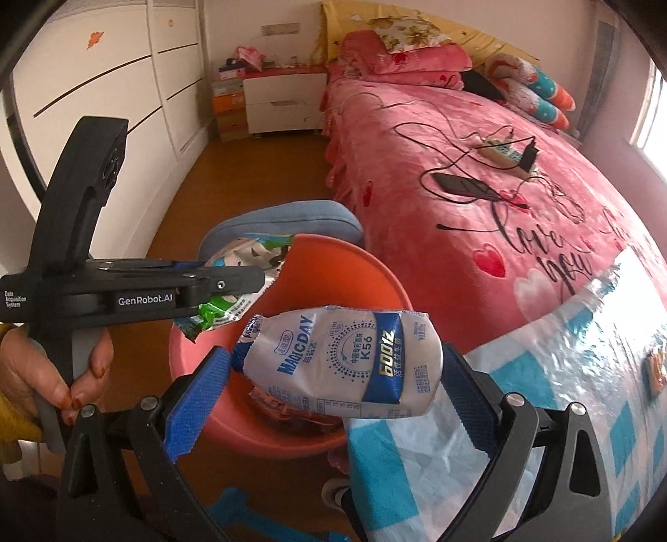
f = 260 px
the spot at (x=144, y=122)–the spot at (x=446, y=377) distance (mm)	1365
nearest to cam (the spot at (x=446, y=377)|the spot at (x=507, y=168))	spot at (x=446, y=377)
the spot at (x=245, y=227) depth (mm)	327
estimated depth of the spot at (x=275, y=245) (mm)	164
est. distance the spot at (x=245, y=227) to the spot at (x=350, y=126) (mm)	570
